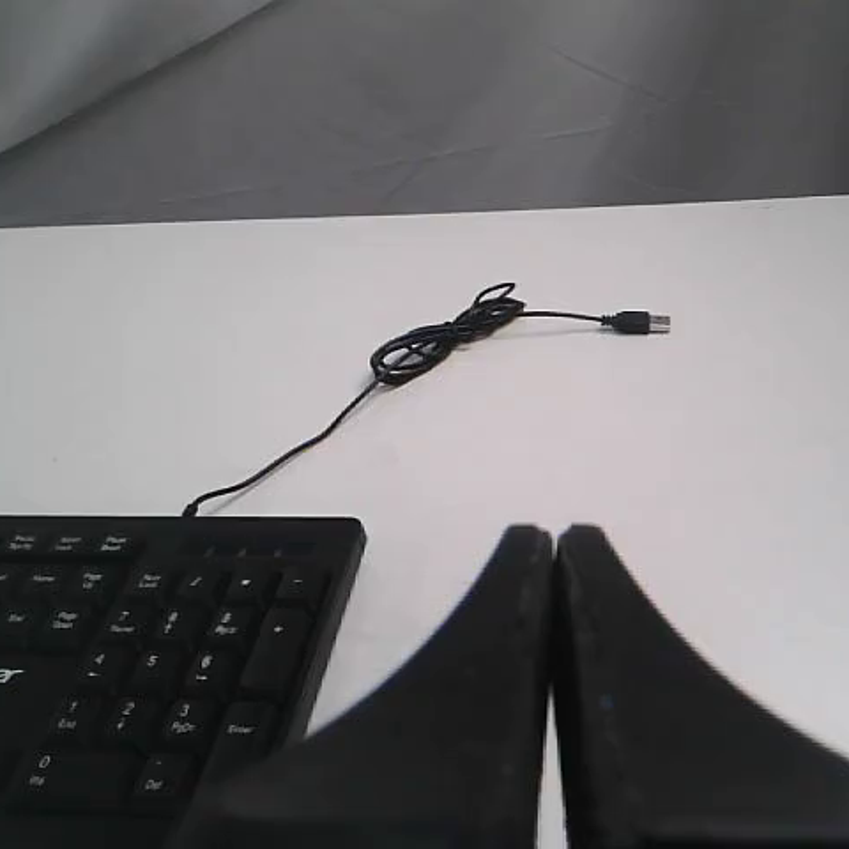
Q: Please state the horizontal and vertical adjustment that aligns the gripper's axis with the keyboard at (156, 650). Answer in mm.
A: Shift 135 millimetres left and 119 millimetres down.
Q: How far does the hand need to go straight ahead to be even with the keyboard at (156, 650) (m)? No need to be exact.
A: Roughly 0.16 metres.
